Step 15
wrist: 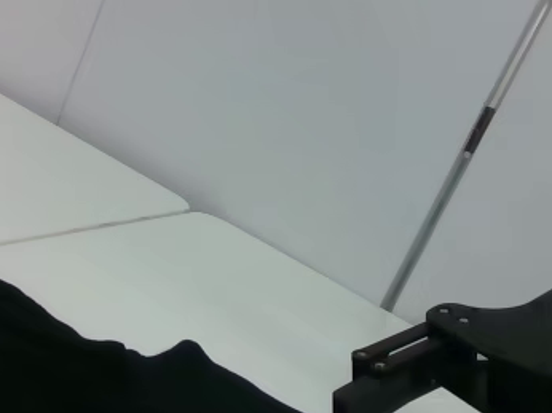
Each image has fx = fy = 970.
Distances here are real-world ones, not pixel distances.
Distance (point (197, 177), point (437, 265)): 0.243 meters
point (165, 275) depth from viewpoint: 0.716 meters
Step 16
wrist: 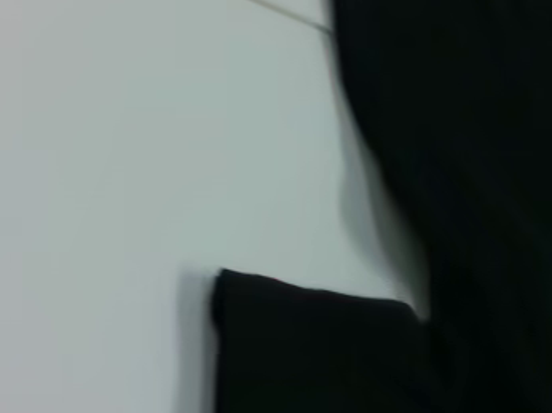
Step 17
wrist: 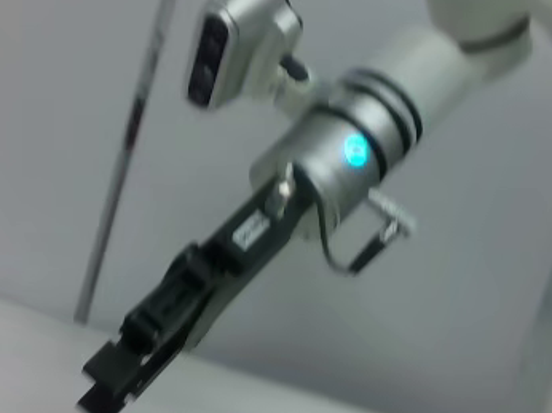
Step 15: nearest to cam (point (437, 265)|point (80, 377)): point (80, 377)
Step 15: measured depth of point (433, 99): 0.853 meters
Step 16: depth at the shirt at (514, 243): 0.338 meters
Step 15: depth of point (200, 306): 0.686 meters
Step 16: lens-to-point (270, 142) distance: 0.325 meters
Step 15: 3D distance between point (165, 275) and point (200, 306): 0.047 meters
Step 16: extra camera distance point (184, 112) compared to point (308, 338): 0.041 meters
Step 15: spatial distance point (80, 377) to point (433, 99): 0.470 meters
